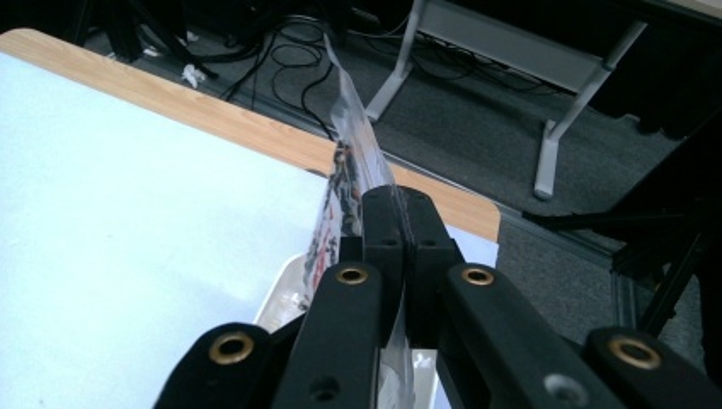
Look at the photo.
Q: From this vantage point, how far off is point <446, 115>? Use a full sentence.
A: The distance between the lens and point <446, 115> is 155.2 cm.
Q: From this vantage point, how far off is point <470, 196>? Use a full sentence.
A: The distance between the lens and point <470, 196> is 50.3 cm.
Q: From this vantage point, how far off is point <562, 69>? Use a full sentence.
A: The distance between the lens and point <562, 69> is 136.4 cm.
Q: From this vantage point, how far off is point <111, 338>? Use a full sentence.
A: The distance between the lens and point <111, 338> is 32.4 cm.
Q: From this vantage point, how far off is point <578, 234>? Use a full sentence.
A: The distance between the lens and point <578, 234> is 128.0 cm.
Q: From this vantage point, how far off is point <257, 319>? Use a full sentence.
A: The distance between the lens and point <257, 319> is 30.1 cm.
